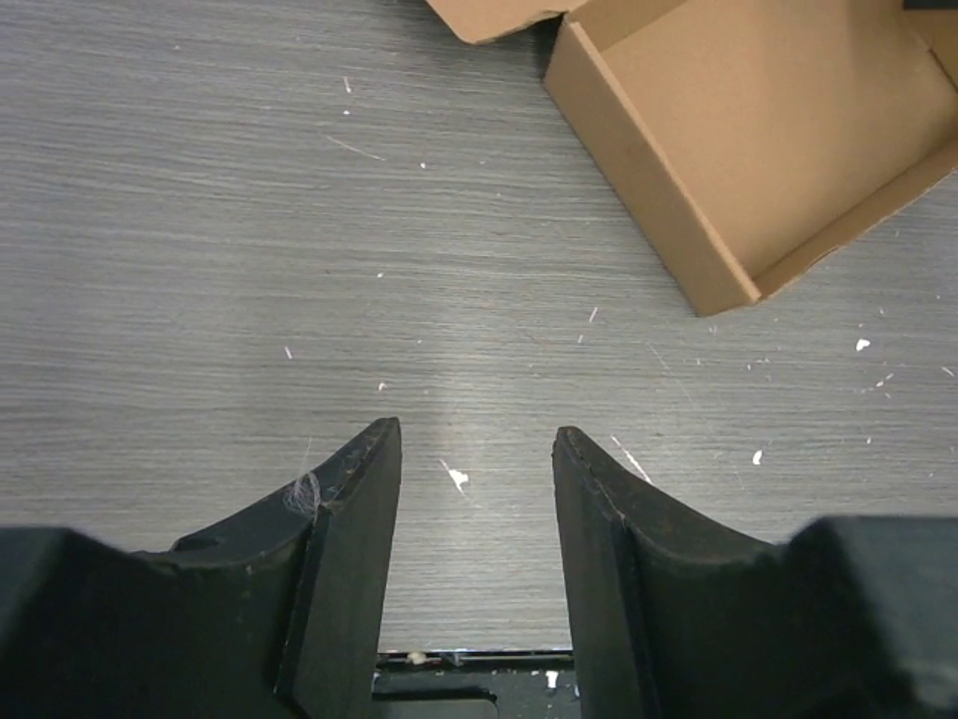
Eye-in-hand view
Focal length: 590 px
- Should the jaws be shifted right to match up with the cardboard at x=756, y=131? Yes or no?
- yes
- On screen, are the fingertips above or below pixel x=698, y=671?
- above
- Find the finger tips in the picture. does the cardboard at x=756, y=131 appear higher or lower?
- higher
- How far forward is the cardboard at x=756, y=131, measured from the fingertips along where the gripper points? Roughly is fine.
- 28 centimeters
